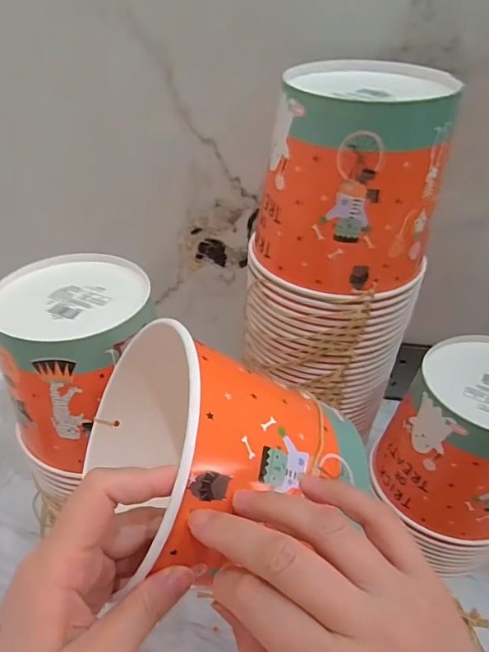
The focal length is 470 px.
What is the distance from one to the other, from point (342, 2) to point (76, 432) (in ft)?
1.40

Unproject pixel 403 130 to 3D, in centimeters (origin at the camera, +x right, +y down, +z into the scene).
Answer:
(10.5, -12.2, 36.8)

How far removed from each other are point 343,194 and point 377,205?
27 millimetres

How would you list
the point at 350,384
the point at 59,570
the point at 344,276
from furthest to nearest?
the point at 350,384
the point at 344,276
the point at 59,570

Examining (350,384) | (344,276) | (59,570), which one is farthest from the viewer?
(350,384)

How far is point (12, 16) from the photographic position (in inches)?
20.02

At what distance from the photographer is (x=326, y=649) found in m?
0.15

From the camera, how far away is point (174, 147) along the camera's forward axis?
55.3cm

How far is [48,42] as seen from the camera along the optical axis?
518 millimetres

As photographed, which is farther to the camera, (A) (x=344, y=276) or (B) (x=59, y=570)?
(A) (x=344, y=276)

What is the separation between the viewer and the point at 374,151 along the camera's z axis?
1.208ft

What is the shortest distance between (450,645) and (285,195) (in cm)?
33.5

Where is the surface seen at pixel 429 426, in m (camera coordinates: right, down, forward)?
(0.159, 0.094, 0.408)

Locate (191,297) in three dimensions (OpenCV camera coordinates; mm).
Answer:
(-74, -25, 646)

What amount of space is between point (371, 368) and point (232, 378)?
0.878 ft

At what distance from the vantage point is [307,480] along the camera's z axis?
21.4 centimetres

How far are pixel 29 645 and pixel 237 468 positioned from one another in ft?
0.38

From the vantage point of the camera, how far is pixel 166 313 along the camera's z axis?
0.66m

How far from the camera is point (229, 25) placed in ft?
1.62

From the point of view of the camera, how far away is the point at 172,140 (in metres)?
0.55

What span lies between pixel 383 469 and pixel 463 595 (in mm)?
152
